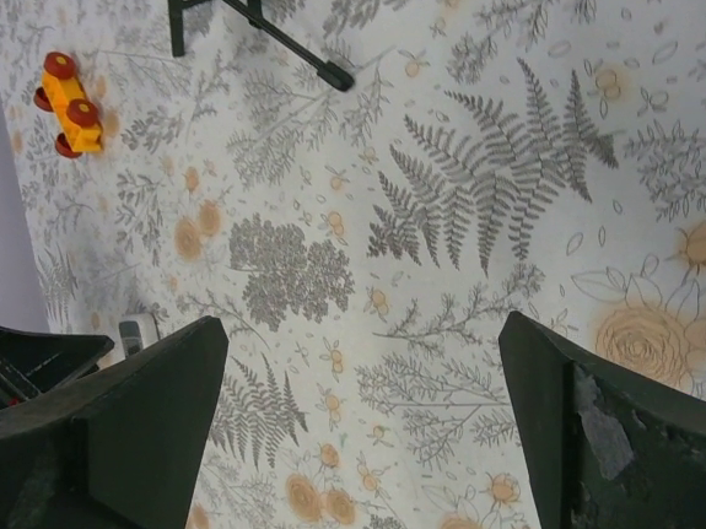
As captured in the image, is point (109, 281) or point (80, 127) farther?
point (109, 281)

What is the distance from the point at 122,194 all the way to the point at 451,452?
15.98 inches

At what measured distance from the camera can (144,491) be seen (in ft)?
0.320

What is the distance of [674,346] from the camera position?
0.233 meters

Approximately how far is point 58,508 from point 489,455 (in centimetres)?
27.3

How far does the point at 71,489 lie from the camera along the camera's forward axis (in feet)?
0.245

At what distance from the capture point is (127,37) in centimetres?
48.6

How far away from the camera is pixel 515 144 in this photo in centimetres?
26.6

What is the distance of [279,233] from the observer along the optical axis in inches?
15.41

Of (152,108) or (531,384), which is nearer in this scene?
(531,384)

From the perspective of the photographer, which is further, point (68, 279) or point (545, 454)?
point (68, 279)

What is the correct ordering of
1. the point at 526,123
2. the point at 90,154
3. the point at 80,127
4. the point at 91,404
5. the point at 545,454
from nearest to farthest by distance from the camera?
the point at 91,404 < the point at 545,454 < the point at 526,123 < the point at 80,127 < the point at 90,154

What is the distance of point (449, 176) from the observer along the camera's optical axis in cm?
29.3

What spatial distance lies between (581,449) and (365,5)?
0.288 metres

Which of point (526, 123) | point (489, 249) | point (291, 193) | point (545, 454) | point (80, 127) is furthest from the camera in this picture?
point (80, 127)

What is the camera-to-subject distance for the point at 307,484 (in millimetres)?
416

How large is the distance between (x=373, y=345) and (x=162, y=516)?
0.248 m

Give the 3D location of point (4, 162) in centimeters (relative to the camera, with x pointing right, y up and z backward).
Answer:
(-51.9, 15.2, -79.6)

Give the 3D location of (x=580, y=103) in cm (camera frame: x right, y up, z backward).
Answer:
(10.6, 7.5, -24.3)

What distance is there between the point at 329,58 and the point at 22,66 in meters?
0.512

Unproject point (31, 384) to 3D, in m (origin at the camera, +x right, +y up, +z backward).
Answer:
(-0.257, -0.096, -0.428)

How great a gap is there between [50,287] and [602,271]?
2.240 ft

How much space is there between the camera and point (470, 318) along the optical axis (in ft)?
0.978
